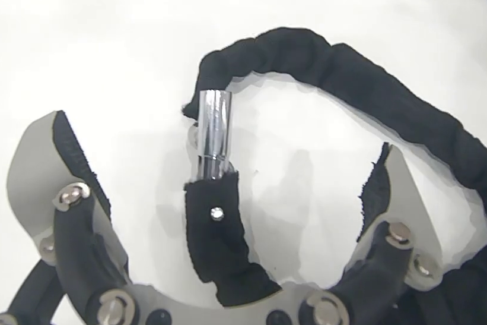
After mirroring the image top-to-bottom, is the black fabric-sleeved loop lock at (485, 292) on the right or left side? right
Tap the black fabric-sleeved loop lock on its right side, camera view. Does the black fabric-sleeved loop lock end up closer or farther, relative to the shiny metal cylinder at (213, 119)? closer
Sliding a ruler held flat across the picture from its bottom edge upward, which of the black fabric-sleeved loop lock or the shiny metal cylinder at (213, 119) does the ruler reach first? the black fabric-sleeved loop lock
